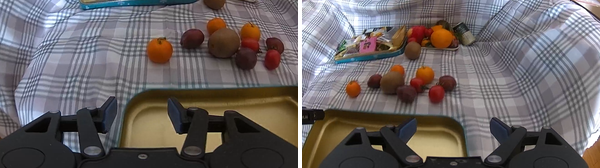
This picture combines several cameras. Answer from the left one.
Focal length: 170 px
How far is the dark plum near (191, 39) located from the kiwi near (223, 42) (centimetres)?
5.6

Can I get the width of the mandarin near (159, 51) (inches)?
1.7

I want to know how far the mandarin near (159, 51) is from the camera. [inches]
10.6

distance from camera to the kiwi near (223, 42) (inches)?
10.2

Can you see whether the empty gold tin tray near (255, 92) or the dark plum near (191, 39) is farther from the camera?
dark plum

